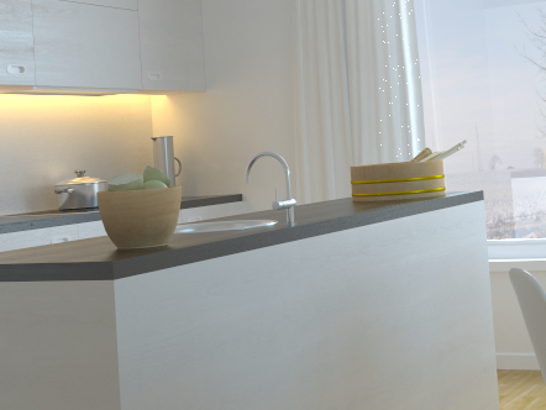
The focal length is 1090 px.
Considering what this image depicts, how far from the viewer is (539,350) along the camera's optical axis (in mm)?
2086

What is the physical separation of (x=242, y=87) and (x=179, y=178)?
0.68 metres

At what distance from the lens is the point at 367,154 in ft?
18.8

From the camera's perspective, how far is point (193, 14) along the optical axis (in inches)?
246

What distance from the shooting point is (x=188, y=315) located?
2635mm

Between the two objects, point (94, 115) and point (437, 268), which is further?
point (94, 115)

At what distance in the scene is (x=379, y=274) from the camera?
3562mm

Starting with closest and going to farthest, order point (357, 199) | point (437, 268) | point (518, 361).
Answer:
point (437, 268) → point (357, 199) → point (518, 361)

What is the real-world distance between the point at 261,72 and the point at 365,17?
742mm

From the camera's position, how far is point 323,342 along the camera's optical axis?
3209mm

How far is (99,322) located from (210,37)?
4056 millimetres

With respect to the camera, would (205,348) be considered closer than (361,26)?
Yes

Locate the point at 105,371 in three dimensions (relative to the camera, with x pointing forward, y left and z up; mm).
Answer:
(2429, 353, -349)

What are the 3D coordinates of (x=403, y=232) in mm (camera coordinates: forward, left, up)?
(3740, -445, -95)

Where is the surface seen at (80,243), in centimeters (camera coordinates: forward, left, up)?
(304, 51, -10)

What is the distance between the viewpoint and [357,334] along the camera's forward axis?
11.2ft

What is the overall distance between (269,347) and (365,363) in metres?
0.58

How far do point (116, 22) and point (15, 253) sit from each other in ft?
9.82

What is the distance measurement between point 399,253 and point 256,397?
1.00 m

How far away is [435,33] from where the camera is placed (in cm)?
570

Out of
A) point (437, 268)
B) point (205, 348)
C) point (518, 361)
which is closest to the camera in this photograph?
point (205, 348)

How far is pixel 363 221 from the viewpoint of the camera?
11.4ft

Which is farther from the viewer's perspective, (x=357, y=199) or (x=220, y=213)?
(x=220, y=213)
